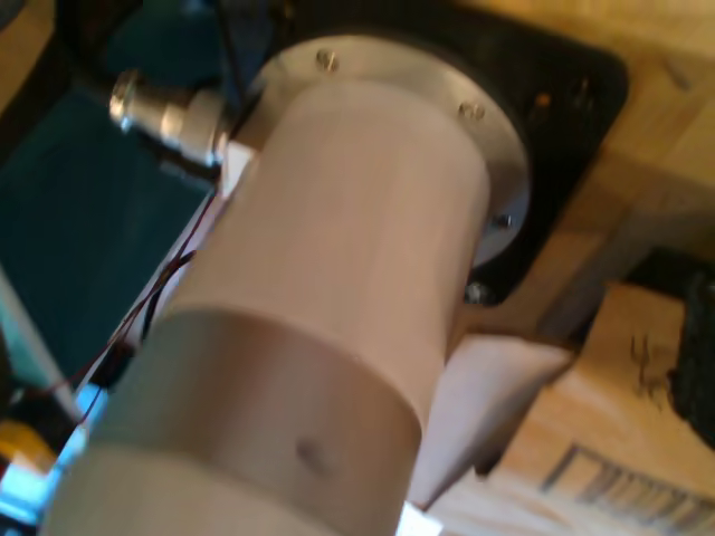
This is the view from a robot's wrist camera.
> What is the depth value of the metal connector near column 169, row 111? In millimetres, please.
Around 252mm.
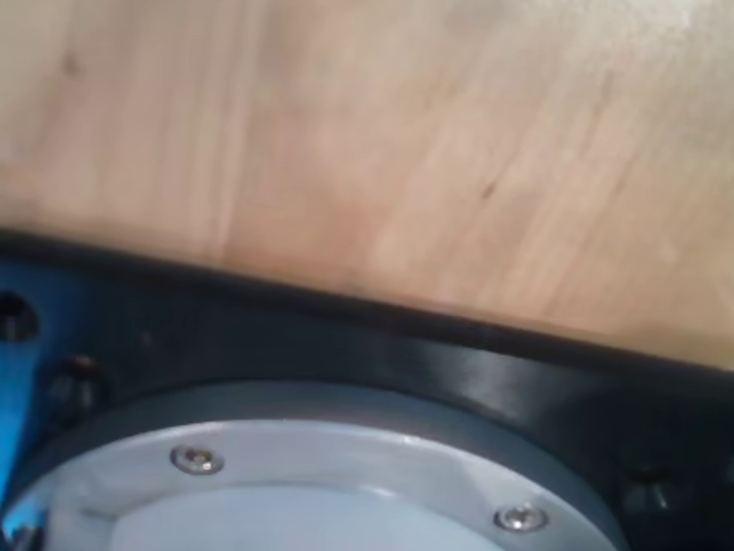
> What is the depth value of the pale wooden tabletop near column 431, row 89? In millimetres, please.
Around 147mm.
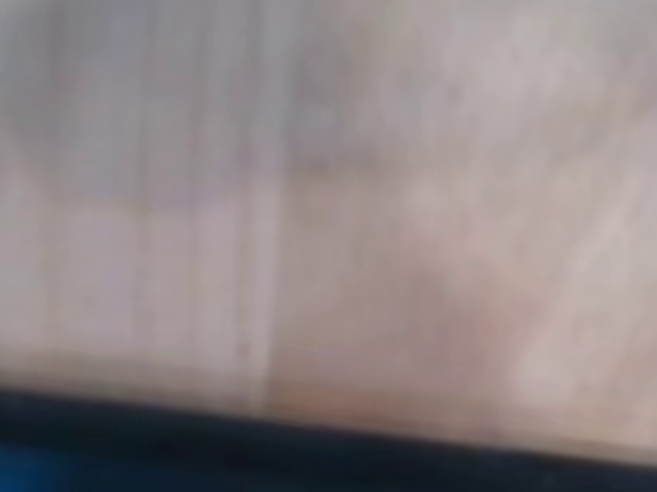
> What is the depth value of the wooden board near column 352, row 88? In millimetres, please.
Around 109mm.
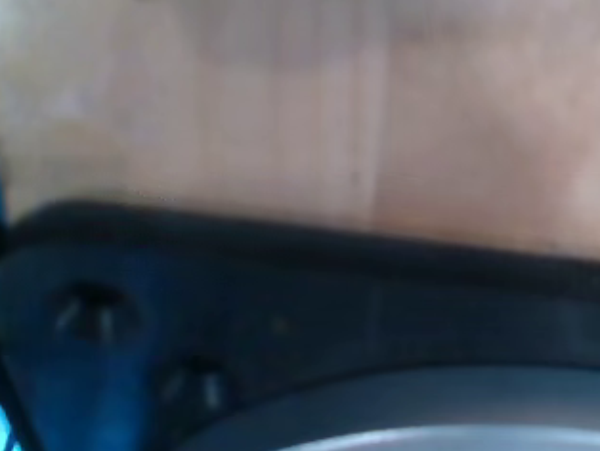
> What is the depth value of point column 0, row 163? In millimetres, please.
Around 135mm.
